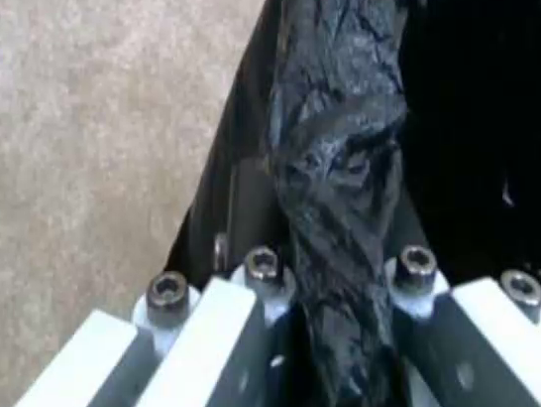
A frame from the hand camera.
<question>In terms of distance to the camera, which is greater: the spot at (82,355) or the spot at (352,158)?</question>
<answer>The spot at (352,158)</answer>
<question>Any idea how far the spot at (512,306) is from the spot at (137,130)? [centimeters] Round it.</question>
<answer>52 centimeters</answer>
<question>how far is it the spot at (352,158) to the spot at (82,355)
[centimeters] Round it.</question>
<answer>6 centimeters</answer>
<question>Range to the spot at (137,130)? [centimeters] Round it.</question>
<answer>56 centimeters</answer>
<question>Would you say the spot at (150,124) is behind the spot at (512,306), depth-wise, from the camera's view? Reply YES or NO.</question>
<answer>YES</answer>
<question>Looking at this photo, what's the depth of the spot at (390,230)? [centimeters] Round it.</question>
<answer>10 centimeters</answer>
